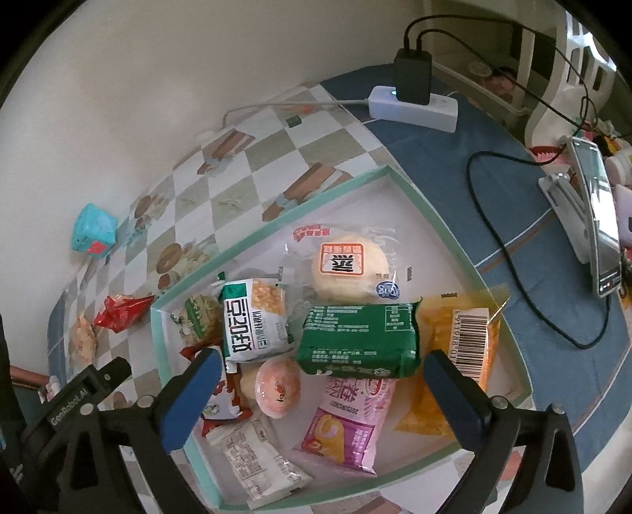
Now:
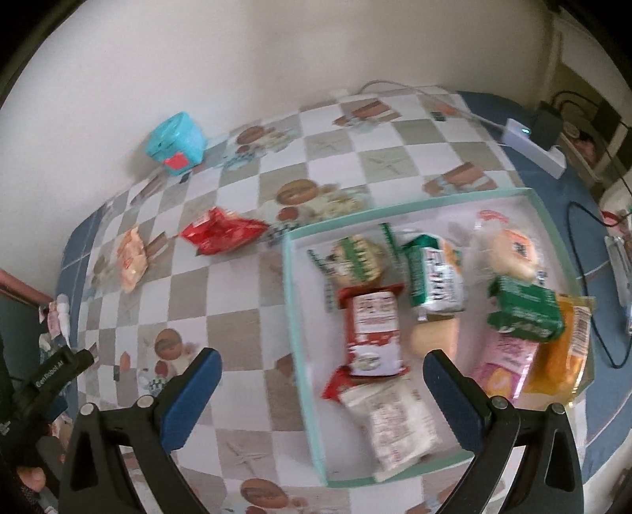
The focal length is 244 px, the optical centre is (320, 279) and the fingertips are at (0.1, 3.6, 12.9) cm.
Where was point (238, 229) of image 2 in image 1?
[121, 312]
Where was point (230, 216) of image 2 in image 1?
[119, 300]
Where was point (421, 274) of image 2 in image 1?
[225, 327]
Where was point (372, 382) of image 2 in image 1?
[227, 423]
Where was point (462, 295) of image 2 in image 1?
[280, 336]
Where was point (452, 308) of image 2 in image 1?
[270, 352]
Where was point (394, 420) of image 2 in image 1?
[245, 458]
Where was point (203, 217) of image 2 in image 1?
[103, 306]
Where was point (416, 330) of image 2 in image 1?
[241, 379]
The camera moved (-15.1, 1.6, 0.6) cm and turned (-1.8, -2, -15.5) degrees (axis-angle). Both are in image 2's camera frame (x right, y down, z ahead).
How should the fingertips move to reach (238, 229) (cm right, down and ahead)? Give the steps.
Match in image 1: (121, 312)
Lens distortion: too large to triangulate
Estimated depth ≈ 21.6 cm
Right of the camera ≈ -7.7 cm
Down from the camera ≈ -4.7 cm
From the fingertips = (right, down, depth) − fingertips = (-7.7, -4.7, 21.6) − (0.1, 3.6, 12.9) = (-7.8, -8.3, 8.7) cm
Between the fingers? no
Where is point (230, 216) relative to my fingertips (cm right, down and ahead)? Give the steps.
Match in image 1: (119, 300)
Lens distortion: too large to triangulate
Estimated depth ≈ 22.3 cm
Right of the camera ≈ -8.8 cm
Down from the camera ≈ -6.2 cm
From the fingertips = (right, down, depth) − fingertips = (-8.8, -6.2, 22.3) − (0.1, 3.6, 12.9) = (-8.9, -9.8, 9.4) cm
Between the fingers? no
